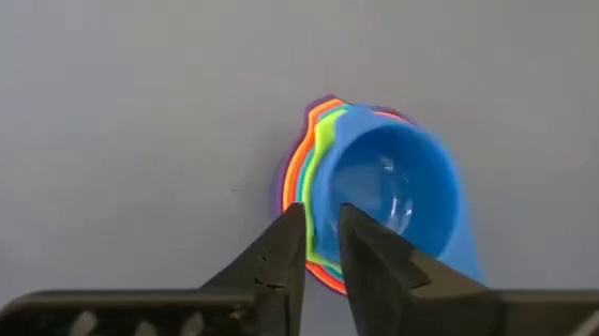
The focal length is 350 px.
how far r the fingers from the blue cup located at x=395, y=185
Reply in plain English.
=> About 6.3 cm straight-line.
